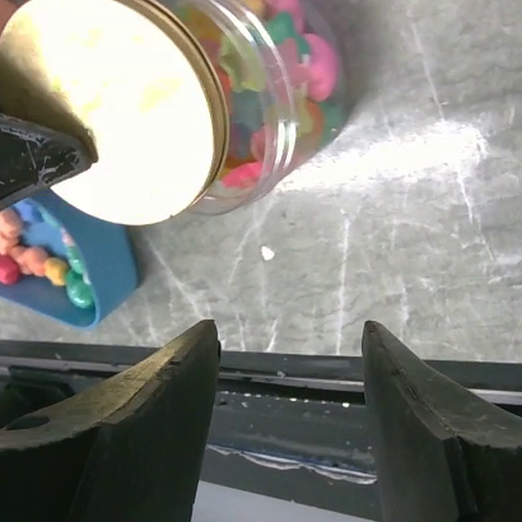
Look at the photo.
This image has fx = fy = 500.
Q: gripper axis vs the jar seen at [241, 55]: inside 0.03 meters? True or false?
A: false
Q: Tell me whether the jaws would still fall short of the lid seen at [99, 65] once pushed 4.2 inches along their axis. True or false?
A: false
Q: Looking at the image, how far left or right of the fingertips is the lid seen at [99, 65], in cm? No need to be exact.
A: 6 centimeters to the left
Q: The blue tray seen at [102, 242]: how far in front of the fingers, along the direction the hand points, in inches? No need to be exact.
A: 5 inches
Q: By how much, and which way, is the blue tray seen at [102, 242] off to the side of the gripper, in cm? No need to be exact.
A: 12 centimeters to the left
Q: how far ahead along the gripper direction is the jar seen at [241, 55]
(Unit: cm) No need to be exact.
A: 8 centimeters
